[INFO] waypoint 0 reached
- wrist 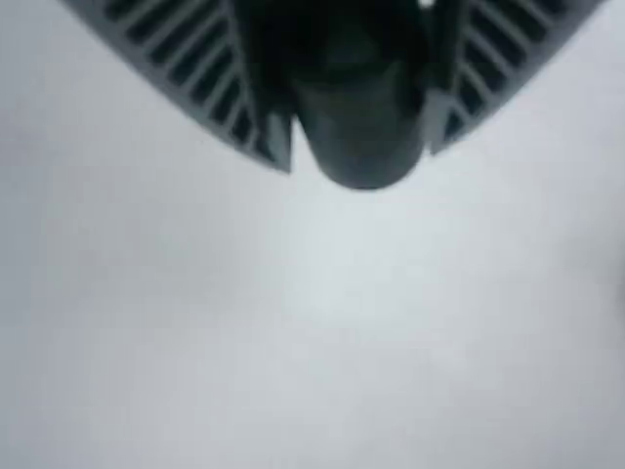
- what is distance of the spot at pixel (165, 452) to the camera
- 20.4 centimeters
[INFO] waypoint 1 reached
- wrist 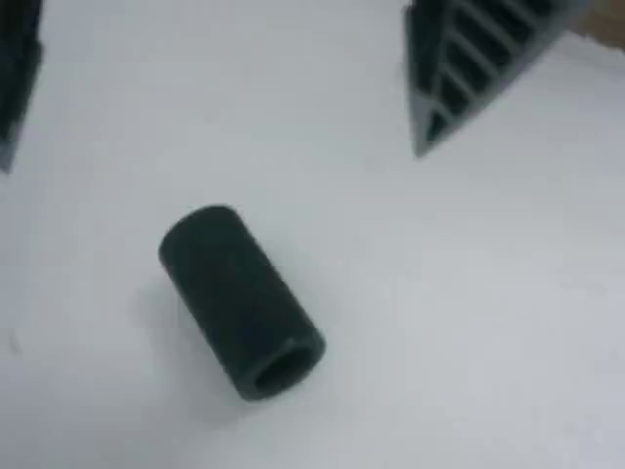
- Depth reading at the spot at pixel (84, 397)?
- 22.4 centimeters
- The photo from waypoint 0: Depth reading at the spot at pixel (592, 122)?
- 21.5 centimeters
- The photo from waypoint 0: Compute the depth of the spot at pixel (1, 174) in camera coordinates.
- 23.0 centimeters
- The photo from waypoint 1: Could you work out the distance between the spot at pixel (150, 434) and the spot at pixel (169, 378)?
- 3.3 centimeters
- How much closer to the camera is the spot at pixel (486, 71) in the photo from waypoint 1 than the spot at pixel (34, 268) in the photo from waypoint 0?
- 15.9 centimeters
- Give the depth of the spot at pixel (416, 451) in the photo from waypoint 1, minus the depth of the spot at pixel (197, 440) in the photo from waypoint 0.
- 4.0 centimeters
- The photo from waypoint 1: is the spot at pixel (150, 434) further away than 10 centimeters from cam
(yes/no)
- Yes
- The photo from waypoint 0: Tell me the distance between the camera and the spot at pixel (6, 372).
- 21.4 centimeters
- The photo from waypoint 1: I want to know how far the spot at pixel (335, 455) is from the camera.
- 23.5 centimeters
